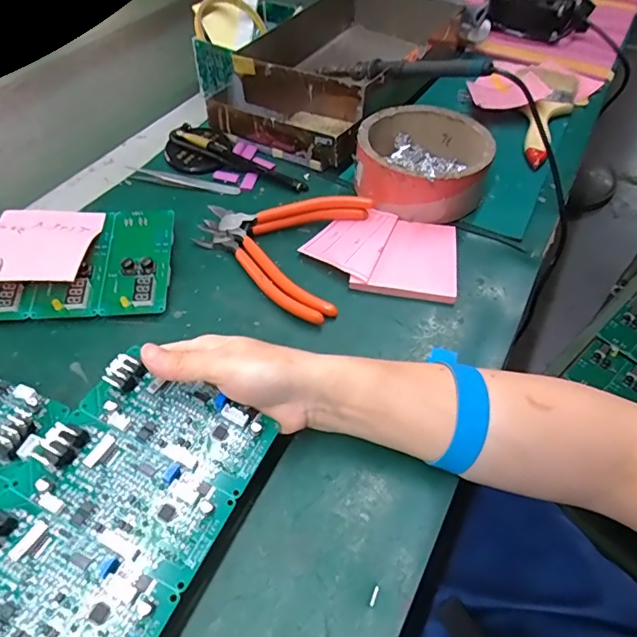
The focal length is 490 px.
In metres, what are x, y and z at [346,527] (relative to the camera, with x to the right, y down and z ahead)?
(0.016, 0.121, 0.281)

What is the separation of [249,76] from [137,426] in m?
0.395

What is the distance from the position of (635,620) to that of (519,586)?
0.298 feet

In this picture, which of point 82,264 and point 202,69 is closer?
point 82,264

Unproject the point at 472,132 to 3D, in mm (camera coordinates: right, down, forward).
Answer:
(145, -176, 459)

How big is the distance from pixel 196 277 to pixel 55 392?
0.136 m

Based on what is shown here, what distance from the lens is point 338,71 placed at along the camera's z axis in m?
0.534

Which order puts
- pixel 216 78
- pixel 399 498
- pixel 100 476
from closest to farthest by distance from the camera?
pixel 100 476 → pixel 399 498 → pixel 216 78

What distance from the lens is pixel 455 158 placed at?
1.596 ft

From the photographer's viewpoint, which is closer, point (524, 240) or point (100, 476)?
point (100, 476)

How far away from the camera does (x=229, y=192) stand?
473 millimetres

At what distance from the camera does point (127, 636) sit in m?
0.221

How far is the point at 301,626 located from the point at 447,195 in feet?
1.092

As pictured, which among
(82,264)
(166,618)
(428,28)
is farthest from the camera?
(428,28)

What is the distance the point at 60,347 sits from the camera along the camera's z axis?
357 mm

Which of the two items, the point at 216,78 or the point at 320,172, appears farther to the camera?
the point at 216,78

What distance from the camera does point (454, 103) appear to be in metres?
0.584

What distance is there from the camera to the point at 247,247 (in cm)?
41.0

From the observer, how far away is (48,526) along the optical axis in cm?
24.0

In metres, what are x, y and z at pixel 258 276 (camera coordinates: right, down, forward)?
(-0.048, -0.034, 0.394)

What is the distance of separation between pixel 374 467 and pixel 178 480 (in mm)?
119

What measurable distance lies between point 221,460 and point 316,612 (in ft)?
0.305

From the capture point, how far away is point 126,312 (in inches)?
14.77
